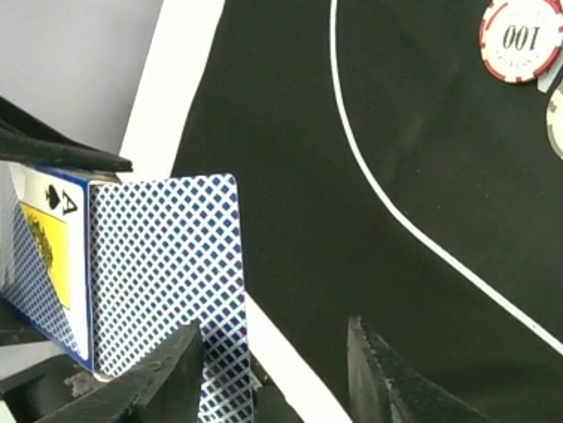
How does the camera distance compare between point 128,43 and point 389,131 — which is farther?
point 128,43

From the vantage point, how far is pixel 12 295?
248 millimetres

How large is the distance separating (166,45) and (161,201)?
1.235 feet

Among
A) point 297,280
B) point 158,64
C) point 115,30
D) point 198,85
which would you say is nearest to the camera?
point 297,280

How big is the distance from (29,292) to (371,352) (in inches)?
6.52

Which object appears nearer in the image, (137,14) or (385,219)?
(385,219)

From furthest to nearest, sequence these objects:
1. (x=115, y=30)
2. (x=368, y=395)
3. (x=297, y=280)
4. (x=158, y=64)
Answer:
1. (x=115, y=30)
2. (x=158, y=64)
3. (x=297, y=280)
4. (x=368, y=395)

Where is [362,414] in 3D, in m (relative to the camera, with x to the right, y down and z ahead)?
(0.018, 0.045, 0.125)

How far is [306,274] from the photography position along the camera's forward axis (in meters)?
0.387

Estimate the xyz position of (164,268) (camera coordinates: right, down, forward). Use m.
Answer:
(-0.034, 0.017, 0.171)

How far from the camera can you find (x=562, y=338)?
0.260 m

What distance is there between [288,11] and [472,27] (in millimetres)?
144

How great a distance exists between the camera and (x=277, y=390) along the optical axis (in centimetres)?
41.3

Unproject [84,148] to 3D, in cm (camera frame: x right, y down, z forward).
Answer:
(-7.9, -2.5, 23.9)

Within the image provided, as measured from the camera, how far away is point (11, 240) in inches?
9.71

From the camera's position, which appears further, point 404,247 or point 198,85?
point 198,85

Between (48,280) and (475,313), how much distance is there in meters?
0.203

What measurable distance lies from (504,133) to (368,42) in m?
0.105

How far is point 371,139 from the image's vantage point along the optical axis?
13.67 inches

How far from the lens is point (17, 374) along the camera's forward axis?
0.393 metres

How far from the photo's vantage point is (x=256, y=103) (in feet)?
1.398

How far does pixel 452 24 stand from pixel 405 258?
0.126 metres

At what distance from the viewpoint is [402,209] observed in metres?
0.330
